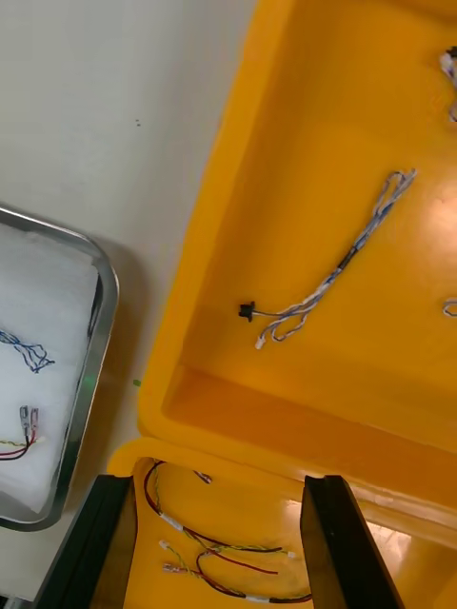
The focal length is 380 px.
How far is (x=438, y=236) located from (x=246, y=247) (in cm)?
13.1

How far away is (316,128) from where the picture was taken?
239 millimetres

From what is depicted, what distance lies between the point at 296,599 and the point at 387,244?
0.34m

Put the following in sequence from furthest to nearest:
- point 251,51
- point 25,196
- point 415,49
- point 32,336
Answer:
point 32,336
point 25,196
point 415,49
point 251,51

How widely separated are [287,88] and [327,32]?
0.123ft

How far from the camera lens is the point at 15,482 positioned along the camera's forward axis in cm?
32.0

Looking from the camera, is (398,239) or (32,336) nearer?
(398,239)

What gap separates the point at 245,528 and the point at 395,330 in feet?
0.71

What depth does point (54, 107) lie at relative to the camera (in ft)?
0.80

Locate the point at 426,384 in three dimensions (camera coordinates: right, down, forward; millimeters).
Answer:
(157, 62, 285)

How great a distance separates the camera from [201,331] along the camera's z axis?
0.923 feet

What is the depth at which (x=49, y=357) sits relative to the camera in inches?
11.28

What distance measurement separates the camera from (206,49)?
0.759 feet

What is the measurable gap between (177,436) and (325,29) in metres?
0.26

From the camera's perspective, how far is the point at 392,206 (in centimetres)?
24.8

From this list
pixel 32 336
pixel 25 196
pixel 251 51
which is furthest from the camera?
pixel 32 336

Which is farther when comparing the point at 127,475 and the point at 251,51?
the point at 127,475

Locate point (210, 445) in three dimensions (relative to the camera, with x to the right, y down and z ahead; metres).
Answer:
(-0.006, 0.089, 0.235)

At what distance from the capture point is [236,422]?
25.1 cm

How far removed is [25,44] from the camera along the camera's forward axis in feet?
0.77

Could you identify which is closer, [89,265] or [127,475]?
[127,475]

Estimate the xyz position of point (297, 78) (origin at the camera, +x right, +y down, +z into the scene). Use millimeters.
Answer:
(48, -140, 232)

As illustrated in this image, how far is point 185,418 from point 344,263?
0.15 m
